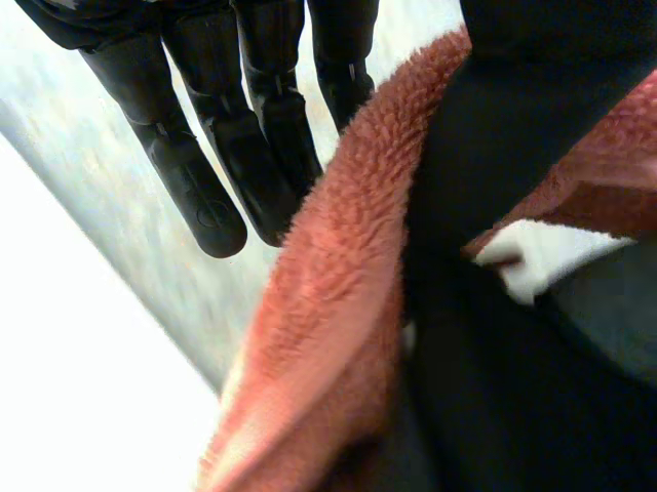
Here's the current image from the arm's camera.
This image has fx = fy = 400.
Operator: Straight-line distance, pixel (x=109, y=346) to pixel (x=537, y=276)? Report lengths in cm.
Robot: I'd say 48.8 cm.
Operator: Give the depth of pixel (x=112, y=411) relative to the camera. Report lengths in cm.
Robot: Looks like 40.8 cm.
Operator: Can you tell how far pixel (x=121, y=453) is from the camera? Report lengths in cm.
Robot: I'd estimate 40.4 cm.
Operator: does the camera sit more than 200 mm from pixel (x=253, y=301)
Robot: yes
